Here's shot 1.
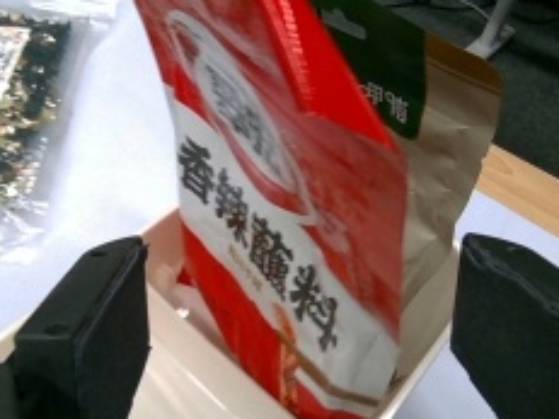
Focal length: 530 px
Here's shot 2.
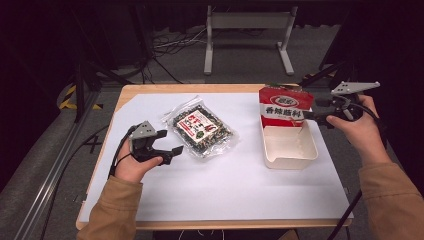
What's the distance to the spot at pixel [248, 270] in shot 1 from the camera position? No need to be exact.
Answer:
8 in.
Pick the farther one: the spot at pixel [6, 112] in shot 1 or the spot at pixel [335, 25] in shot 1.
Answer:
The spot at pixel [6, 112] in shot 1.
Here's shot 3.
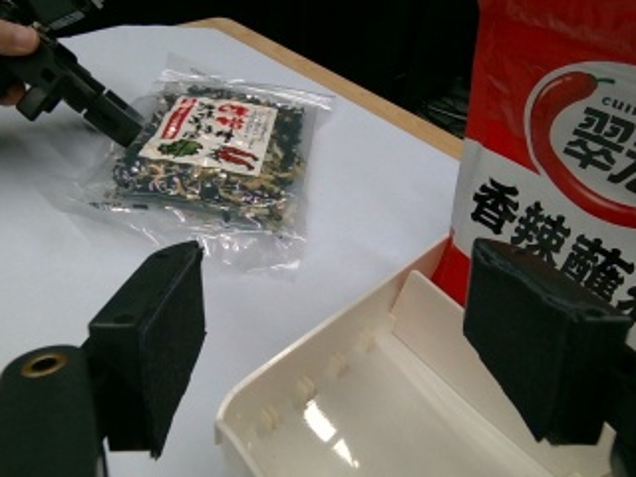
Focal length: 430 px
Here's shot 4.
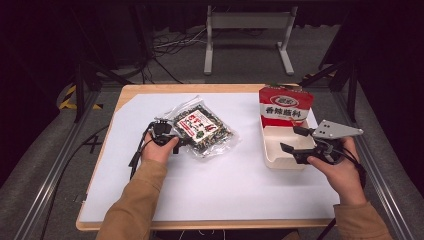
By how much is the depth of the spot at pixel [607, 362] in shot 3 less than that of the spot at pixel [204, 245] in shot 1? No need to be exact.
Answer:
7 in.
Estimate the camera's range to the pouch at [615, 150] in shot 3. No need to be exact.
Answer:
7 in.
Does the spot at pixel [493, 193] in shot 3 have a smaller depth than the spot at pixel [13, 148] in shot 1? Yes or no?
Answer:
Yes.
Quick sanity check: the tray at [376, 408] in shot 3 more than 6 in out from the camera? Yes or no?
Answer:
Yes.
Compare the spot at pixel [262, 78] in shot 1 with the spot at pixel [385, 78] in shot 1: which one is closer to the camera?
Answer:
The spot at pixel [262, 78] in shot 1.
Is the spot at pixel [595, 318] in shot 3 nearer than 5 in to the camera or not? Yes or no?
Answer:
Yes.
